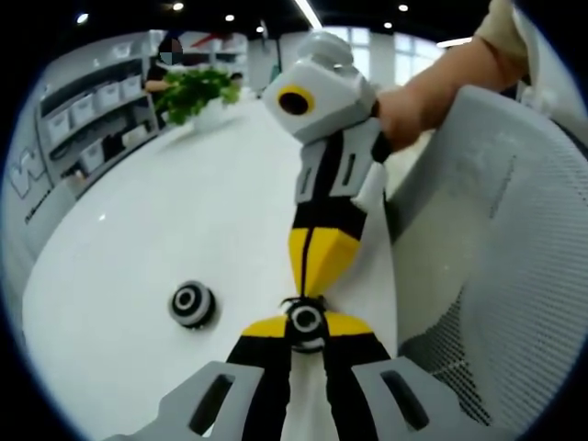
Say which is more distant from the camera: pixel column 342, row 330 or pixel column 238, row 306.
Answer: pixel column 238, row 306
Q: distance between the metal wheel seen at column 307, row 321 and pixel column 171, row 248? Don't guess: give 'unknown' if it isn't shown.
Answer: 7.4 inches
